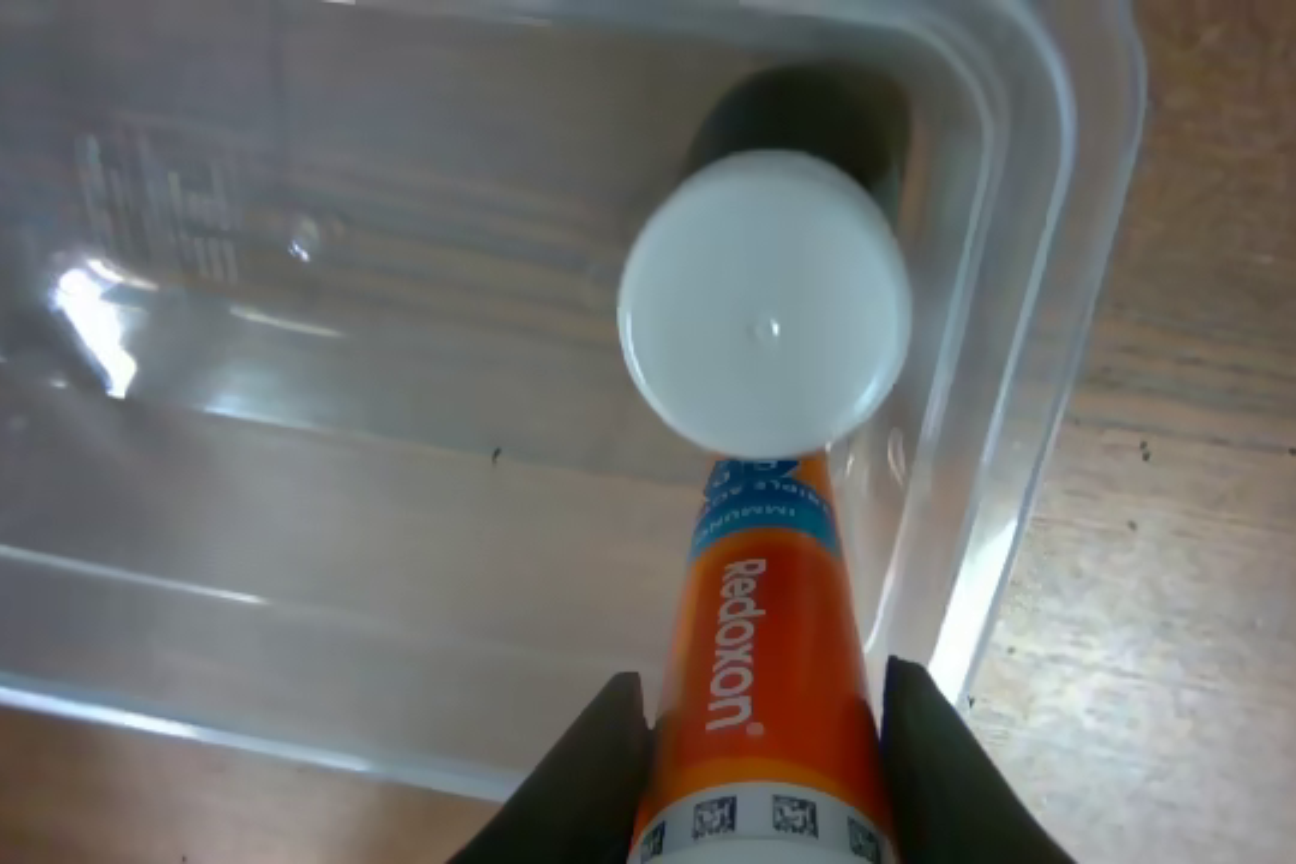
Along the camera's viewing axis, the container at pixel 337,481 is 0.229 metres out.
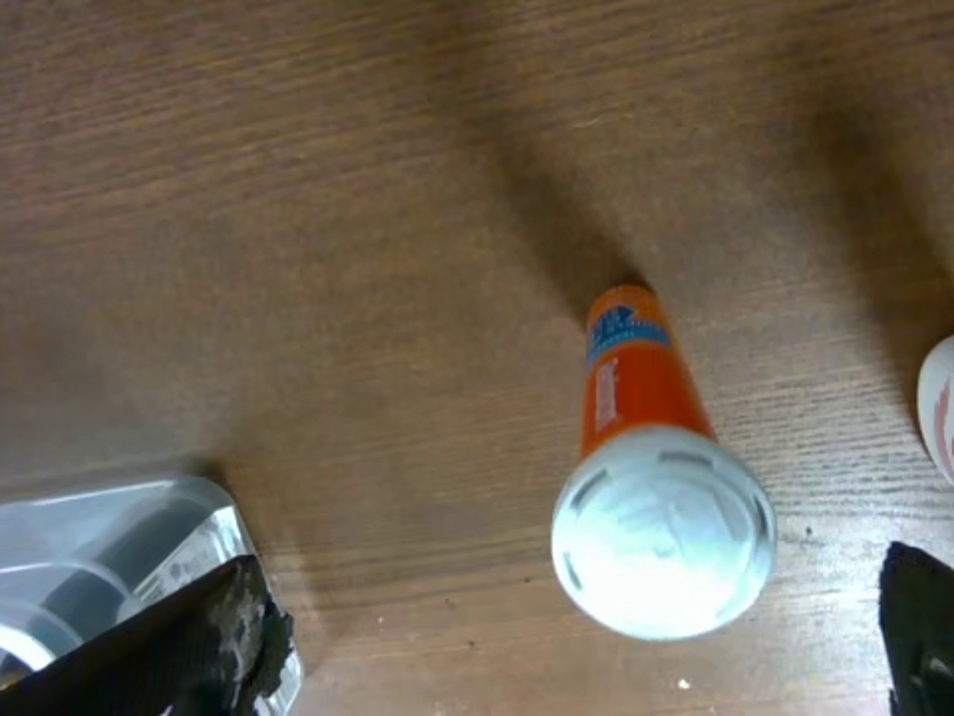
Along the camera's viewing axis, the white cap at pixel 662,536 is 0.094 metres out.
